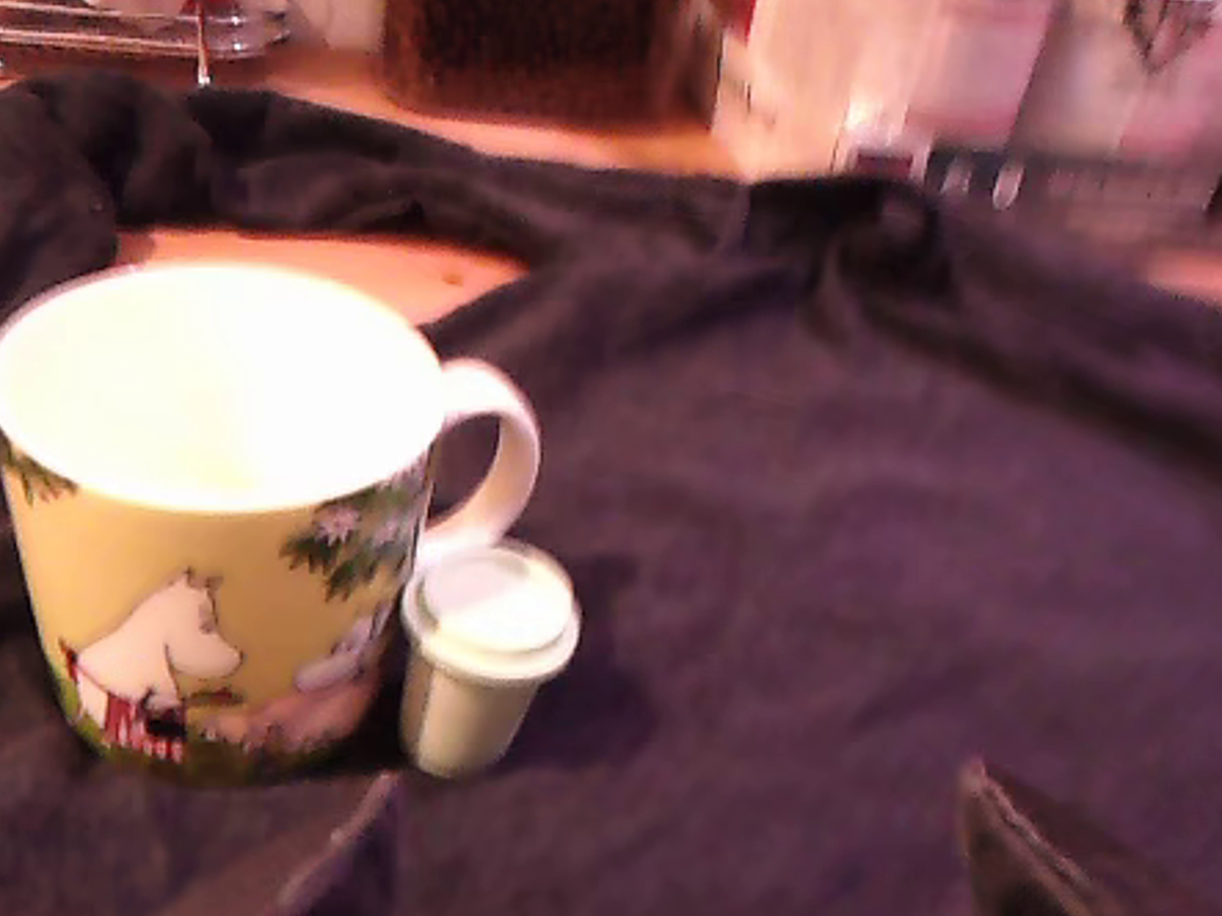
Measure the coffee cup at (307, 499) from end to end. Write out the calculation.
Physical span ~ 11.3 cm
Endpoints: (22, 561), (540, 450)
Span in the image = sqrt((540 - 22)**2 + (561 - 450)**2) = 530 px
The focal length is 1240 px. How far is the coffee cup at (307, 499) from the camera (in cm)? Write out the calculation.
Distance = focal length * physical span / span in the image = 1240 * 11.3 / 530 = 26.4 cm
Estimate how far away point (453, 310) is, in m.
0.407
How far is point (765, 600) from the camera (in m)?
0.335
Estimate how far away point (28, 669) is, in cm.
26.8
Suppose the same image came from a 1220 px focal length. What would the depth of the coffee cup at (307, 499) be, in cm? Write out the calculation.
Distance = focal length * physical span / span in the image = 1220 * 11.3 / 530 = 26.0 cm
